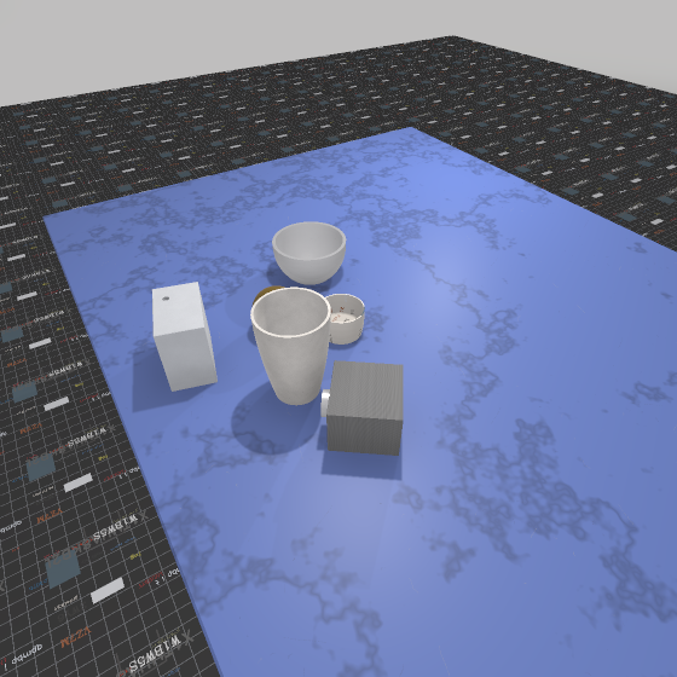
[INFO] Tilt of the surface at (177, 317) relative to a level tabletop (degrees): 0 degrees
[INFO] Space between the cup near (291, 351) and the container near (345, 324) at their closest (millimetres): 46 mm
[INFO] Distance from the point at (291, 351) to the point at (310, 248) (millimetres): 293 mm
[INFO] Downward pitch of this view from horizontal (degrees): 42 degrees
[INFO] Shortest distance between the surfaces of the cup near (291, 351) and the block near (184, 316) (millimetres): 51 mm
